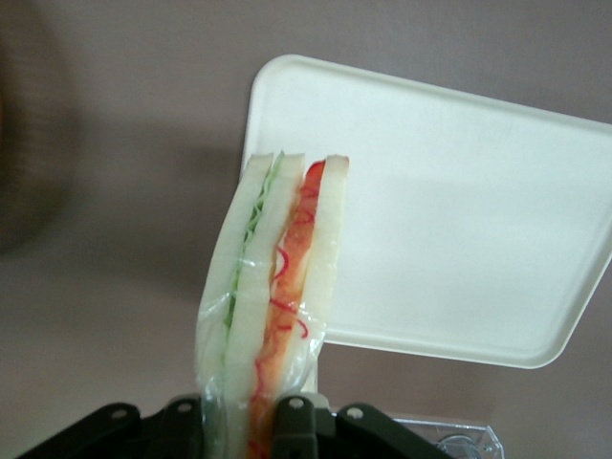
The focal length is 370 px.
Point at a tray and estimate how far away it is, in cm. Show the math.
Location: (476, 251)
Opposite edges: (392, 350), (450, 90)
Size in pixels = sqrt((450 - 392)^2 + (350 - 90)^2) = 266 px
True size: about 27.6 cm
Depth = focal length * true size / size in pixels = 370 * 27.6 / 266 = 38.4 cm
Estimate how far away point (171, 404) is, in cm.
10.5
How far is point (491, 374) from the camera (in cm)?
44.3
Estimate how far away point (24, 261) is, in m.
0.37
